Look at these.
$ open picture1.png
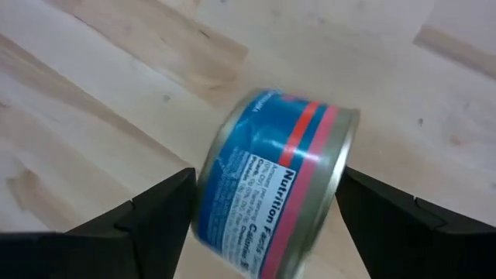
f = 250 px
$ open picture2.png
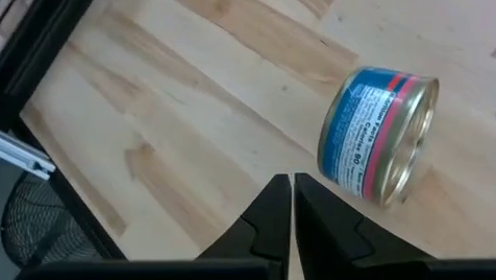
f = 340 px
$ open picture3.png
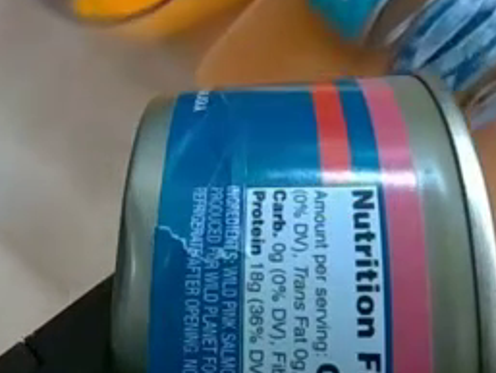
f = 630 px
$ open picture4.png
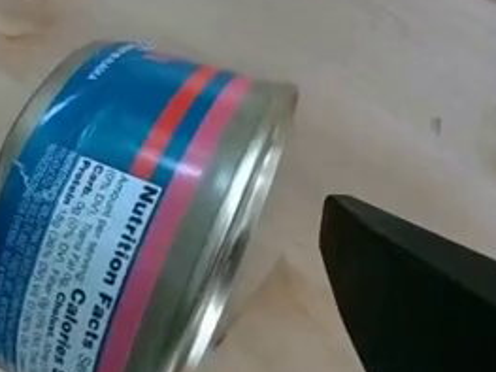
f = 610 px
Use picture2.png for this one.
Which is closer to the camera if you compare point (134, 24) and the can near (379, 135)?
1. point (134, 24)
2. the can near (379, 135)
2
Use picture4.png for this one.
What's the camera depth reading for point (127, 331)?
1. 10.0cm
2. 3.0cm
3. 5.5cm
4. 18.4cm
1
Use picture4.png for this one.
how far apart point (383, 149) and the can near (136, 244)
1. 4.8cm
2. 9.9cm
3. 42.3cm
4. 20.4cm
2
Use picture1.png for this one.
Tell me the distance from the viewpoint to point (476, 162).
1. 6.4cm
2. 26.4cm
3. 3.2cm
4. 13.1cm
4
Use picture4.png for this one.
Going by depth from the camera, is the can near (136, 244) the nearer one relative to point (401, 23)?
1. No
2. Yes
2
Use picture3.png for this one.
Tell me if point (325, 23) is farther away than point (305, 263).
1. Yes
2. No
1
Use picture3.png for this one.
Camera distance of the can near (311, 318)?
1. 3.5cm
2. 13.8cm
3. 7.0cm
3
